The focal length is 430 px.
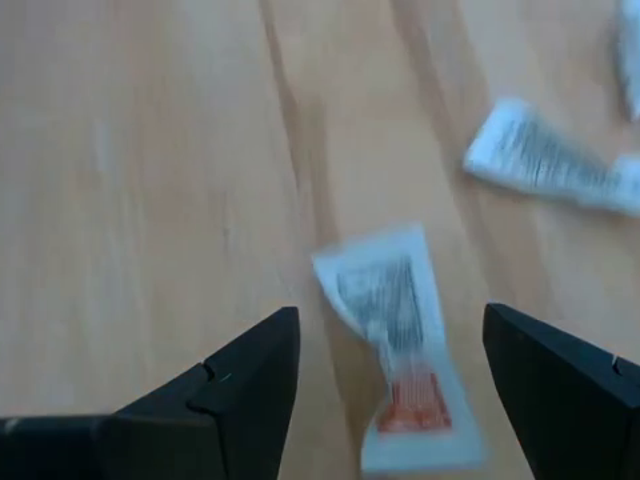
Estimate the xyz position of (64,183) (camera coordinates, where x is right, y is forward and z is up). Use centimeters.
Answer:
(-8.0, 14.0, 1.8)

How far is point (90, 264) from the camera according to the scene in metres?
0.131

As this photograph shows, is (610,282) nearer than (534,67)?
Yes

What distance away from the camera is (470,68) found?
15.0cm

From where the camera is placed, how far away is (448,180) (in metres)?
0.136

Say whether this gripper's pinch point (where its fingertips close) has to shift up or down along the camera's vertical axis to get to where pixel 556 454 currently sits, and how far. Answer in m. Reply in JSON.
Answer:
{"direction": "down", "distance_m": 0.018}

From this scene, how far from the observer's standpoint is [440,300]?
0.123m

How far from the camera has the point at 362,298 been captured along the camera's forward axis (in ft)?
0.398

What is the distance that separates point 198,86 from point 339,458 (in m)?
0.125

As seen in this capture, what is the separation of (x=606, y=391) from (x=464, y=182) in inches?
3.36

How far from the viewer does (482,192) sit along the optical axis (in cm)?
13.3

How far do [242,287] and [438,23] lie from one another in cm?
11.9

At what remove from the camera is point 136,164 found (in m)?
0.142

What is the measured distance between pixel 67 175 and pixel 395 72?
4.46 inches

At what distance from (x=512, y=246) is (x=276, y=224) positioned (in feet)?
0.236

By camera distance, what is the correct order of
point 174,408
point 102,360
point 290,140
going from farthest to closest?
point 290,140
point 102,360
point 174,408

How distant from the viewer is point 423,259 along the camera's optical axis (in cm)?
12.5

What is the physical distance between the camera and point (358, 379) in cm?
11.7

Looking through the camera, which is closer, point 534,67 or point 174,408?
point 174,408

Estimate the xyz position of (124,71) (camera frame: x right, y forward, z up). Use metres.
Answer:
(-0.067, 0.154, 0.059)

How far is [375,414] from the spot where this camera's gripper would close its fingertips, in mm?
27

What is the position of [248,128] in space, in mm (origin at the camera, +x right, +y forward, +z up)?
(-23, 145, 37)

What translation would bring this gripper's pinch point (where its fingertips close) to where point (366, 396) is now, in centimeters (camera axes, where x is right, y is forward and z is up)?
(-0.5, 0.7, -2.2)

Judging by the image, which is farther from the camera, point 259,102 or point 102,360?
point 259,102

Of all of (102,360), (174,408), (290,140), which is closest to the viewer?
(174,408)

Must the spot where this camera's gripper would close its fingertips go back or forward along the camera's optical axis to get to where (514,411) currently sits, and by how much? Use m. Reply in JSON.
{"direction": "back", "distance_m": 0.020}

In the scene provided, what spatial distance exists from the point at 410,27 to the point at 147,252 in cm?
12.1
